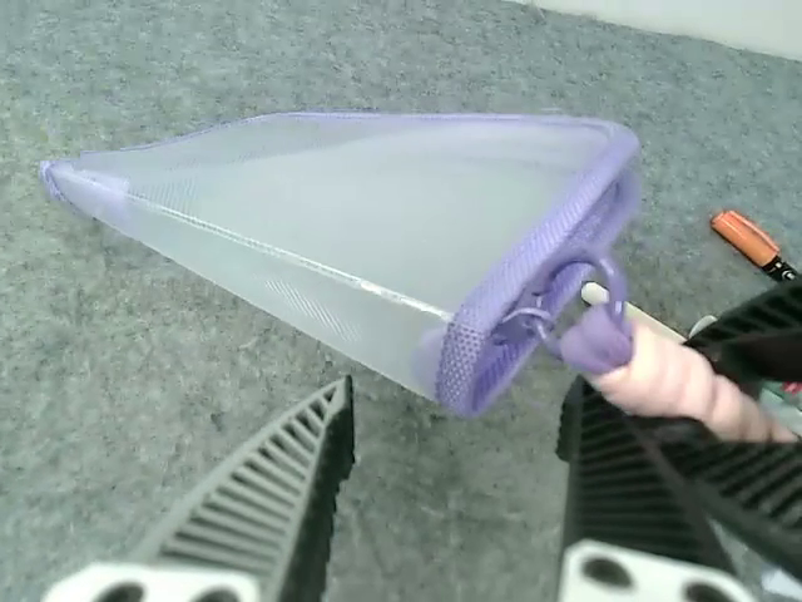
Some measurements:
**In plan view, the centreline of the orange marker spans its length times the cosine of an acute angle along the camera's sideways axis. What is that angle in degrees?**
45

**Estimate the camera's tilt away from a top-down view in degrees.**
30

